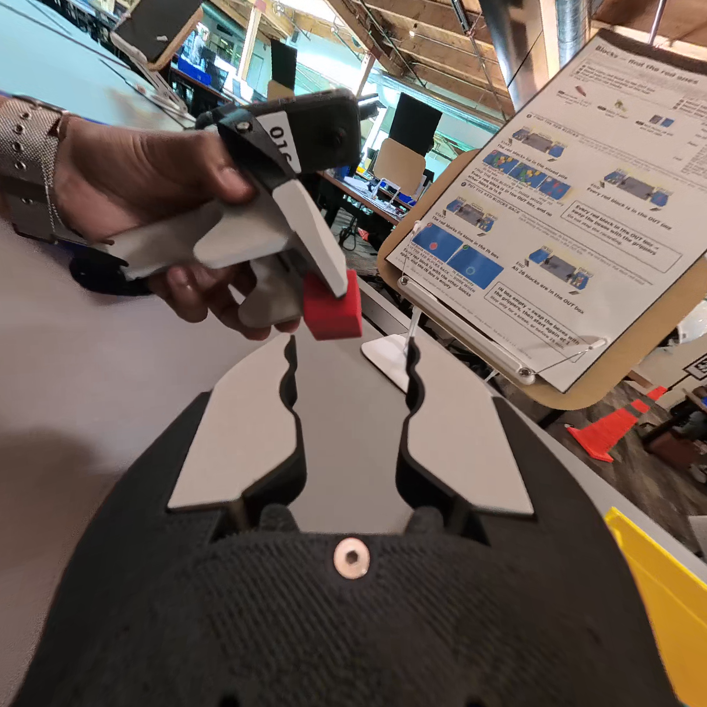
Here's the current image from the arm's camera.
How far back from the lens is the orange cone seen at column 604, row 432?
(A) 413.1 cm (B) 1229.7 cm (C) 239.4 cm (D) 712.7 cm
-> C
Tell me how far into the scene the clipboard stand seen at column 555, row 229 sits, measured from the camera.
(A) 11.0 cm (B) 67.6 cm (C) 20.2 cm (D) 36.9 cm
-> D
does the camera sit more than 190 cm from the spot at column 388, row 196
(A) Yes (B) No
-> A
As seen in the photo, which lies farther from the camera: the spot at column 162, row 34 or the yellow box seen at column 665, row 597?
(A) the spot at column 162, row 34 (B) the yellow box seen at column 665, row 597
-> A
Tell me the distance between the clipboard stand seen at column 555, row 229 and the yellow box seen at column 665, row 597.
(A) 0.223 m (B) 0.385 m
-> B
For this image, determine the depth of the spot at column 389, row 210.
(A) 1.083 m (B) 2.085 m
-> B
